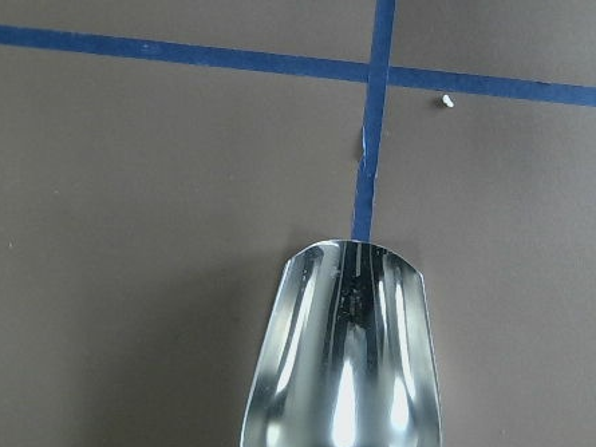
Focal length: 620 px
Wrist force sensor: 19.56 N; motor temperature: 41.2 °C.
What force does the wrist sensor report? The wrist sensor reports a force of 19.56 N.
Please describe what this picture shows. The picture shows a shiny, curved metal object extending over a plain greyish-brown surface marked with crossing blue lines.
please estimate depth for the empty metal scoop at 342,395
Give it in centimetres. Looks like 30.6 cm.
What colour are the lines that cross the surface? Blue.
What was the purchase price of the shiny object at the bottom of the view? The price of the object cannot be determined from the photo.
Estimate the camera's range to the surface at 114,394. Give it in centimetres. 33.9 cm from the camera.
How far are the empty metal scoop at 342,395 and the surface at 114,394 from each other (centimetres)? It comes to 12.5 cm.
